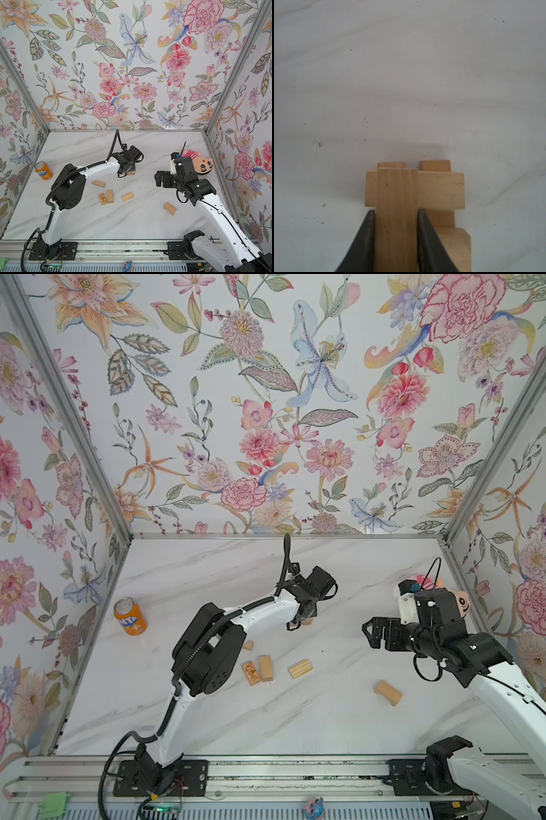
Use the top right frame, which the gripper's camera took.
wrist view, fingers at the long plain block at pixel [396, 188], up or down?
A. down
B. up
B. up
